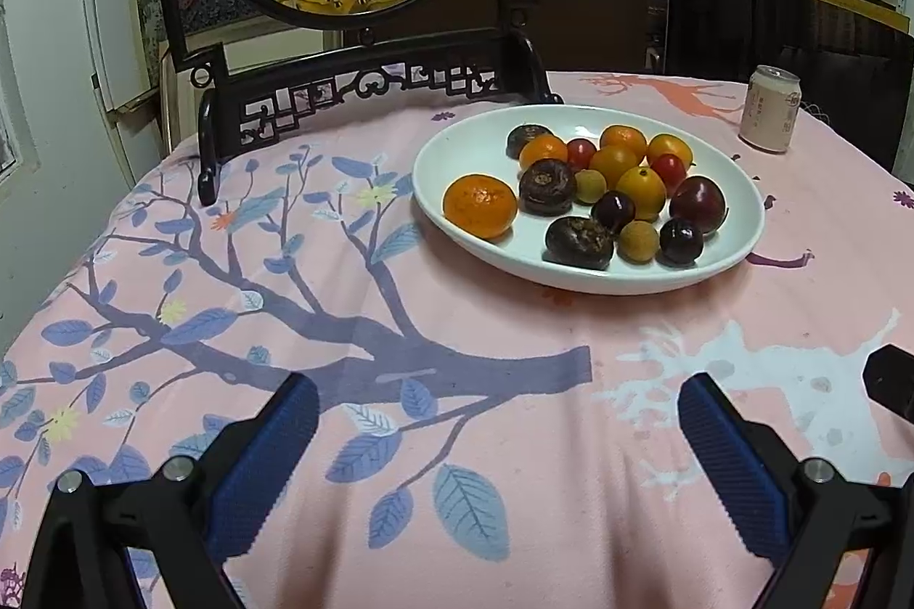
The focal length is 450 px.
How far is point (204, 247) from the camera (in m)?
0.30
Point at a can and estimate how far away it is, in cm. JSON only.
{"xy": [772, 94], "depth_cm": 39.5}
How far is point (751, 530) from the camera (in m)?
0.06
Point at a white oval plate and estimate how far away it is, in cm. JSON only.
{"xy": [470, 146], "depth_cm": 36.8}
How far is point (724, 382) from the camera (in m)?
0.20
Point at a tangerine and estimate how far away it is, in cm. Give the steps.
Pixel: (478, 202)
Endpoints: (447, 189), (512, 219)
Apparent size = √((512 − 447)² + (219 − 189)²) = 72 px
True size ≈ 4.4 cm
Depth = focal length × true size ÷ apparent size = 450 × 4.4 ÷ 72 = 27.5 cm
